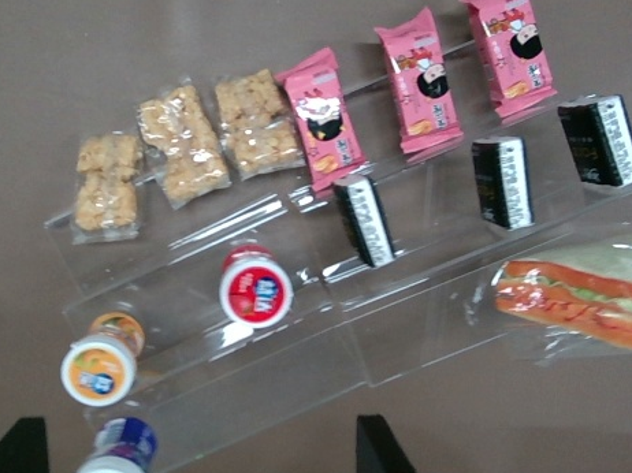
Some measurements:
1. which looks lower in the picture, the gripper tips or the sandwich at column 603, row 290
the gripper tips
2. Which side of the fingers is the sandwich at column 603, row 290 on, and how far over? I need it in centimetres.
right by 25.2 cm
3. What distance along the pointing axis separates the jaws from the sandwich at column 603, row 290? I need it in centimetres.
19.7 cm
